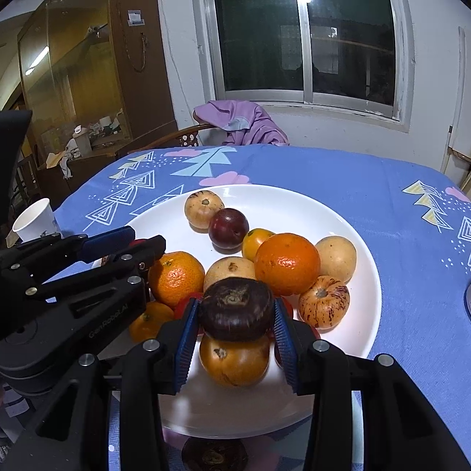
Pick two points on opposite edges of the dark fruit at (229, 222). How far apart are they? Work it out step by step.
True size ≈ 3.9 cm
Opposite edges: (217, 247), (237, 210)
Apparent size = √((237 - 217)² + (247 - 210)²) = 42 px
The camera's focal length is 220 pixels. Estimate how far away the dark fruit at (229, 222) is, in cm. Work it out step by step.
Distance from the camera = focal length × true size / apparent size = 220 × 3.9 / 42 = 20.4 cm
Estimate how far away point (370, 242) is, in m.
0.222
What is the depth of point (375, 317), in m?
0.126
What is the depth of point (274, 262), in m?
0.144
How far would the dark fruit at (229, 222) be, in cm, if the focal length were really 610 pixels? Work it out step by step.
Distance from the camera = focal length × true size / apparent size = 610 × 3.9 / 42 = 56.6 cm
